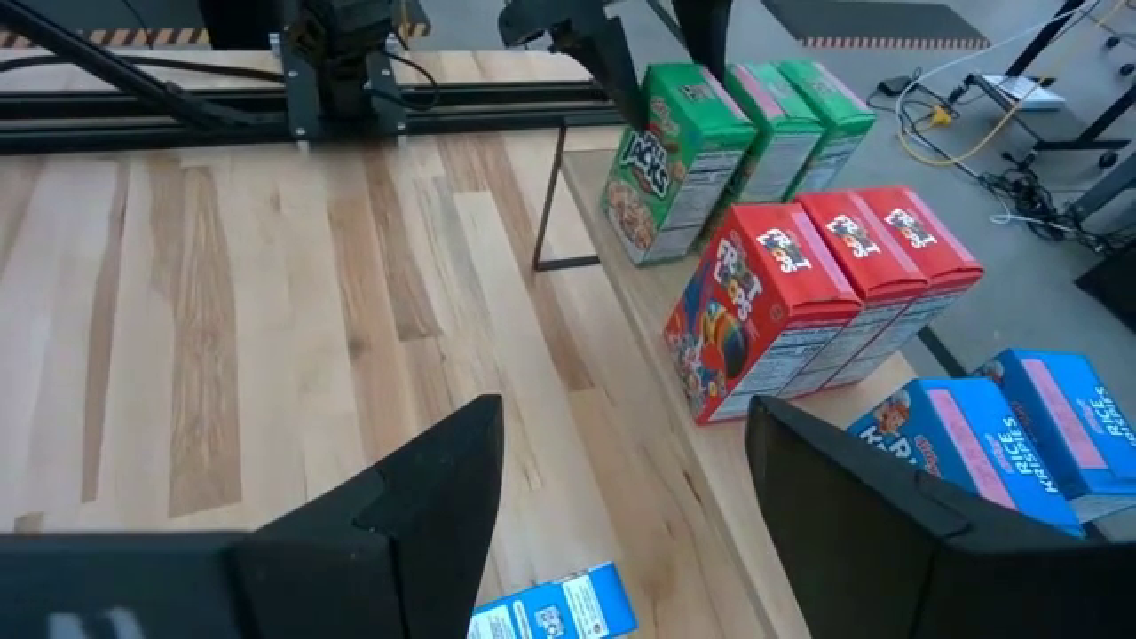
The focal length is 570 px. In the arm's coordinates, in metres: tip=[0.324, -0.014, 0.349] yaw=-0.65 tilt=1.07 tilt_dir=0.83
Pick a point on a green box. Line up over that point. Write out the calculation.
Green box: pixel (845, 116)
Where the gripper would land: below the image
Offset right in the image ≈ 0.182 m
Offset up in the image ≈ 0.291 m
Image right, in the arm's axes = (cos(yaw), sin(yaw)) = (cos(-0.65), sin(-0.65)) = (0.796, -0.605)
Image up, in the arm's axes = (-sin(yaw), cos(yaw)) = (0.605, 0.796)
Move = offset right × image right + offset up × image up = 0.182 × (0.796, -0.605) + 0.291 × (0.605, 0.796) = (0.321, 0.122) m
Target = tip + move = (0.324, -0.014) + (0.321, 0.122) = (0.645, 0.108) m
Distance to move = √(0.321² + 0.122²) = 0.343 m
Lined up before the move (within 0.02 m)? 0.343 ≥ 0.02, so no
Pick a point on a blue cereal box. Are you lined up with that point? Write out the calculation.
Blue cereal box: pixel (945, 425)
Where the gripper would land: below the image
Offset right in the image ≈ 0.163 m
Offset up in the image ≈ 0.066 m
Image right, in the arm's axes = (cos(yaw), sin(yaw)) = (cos(-0.65), sin(-0.65)) = (0.796, -0.605)
Image up, in the arm's axes = (-sin(yaw), cos(yaw)) = (0.605, 0.796)
Move = offset right × image right + offset up × image up = 0.163 × (0.796, -0.605) + 0.066 × (0.605, 0.796) = (0.170, -0.046) m
Target = tip + move = (0.324, -0.014) + (0.170, -0.046) = (0.494, -0.060) m
Distance to move = √(0.170² + (-0.046)²) = 0.176 m
Lined up (within 0.02 m)? 0.176 ≥ 0.02, so no
